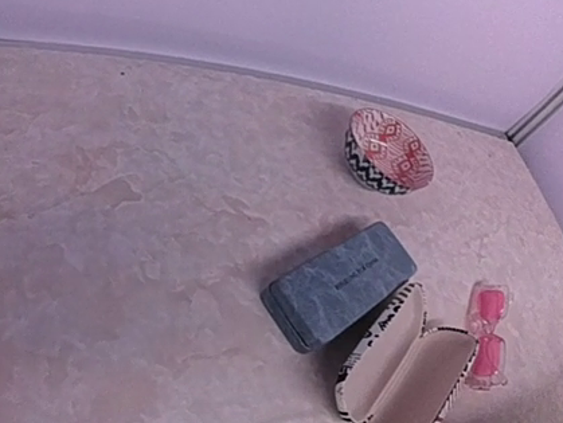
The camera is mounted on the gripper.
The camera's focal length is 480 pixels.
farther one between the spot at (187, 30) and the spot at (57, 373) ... the spot at (187, 30)
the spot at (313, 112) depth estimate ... 60 cm
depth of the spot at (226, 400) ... 33 cm
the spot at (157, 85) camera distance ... 50 cm
